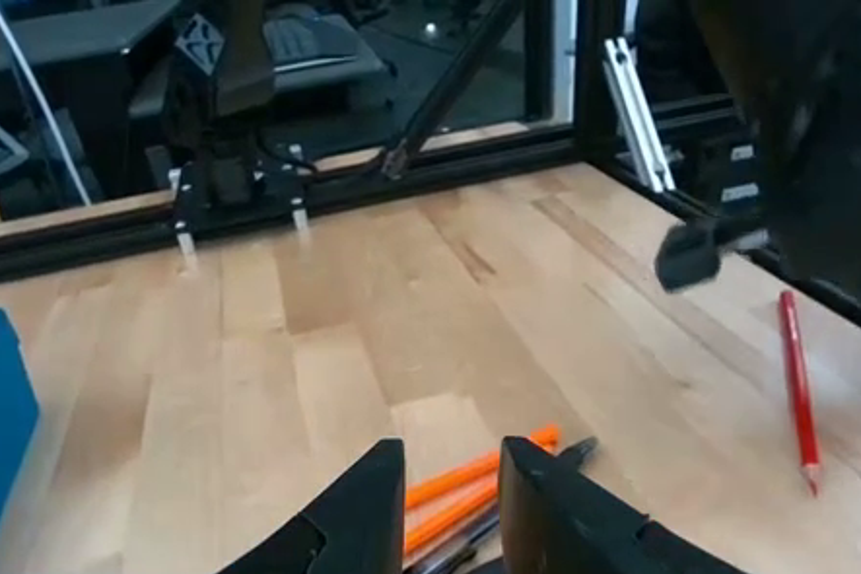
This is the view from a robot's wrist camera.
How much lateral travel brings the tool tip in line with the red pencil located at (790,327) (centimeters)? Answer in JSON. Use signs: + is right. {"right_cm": 22.0}
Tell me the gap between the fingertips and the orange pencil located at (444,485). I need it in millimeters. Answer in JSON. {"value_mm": 193}
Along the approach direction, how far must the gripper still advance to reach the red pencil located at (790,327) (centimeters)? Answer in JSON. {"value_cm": 25.5}
